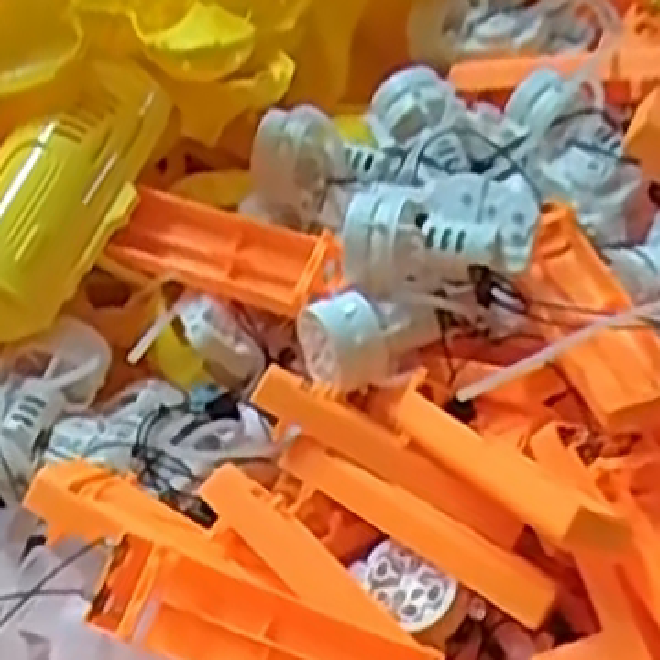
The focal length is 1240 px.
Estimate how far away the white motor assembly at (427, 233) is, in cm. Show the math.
Endpoints: (339, 240), (539, 217)
Actual size: about 7.4 cm
Apparent size = sqrt((539 - 339)^2 + (240 - 217)^2) = 201 px
Distance = focal length * actual size / apparent size = 1240 * 7.4 / 201 = 45.7 cm
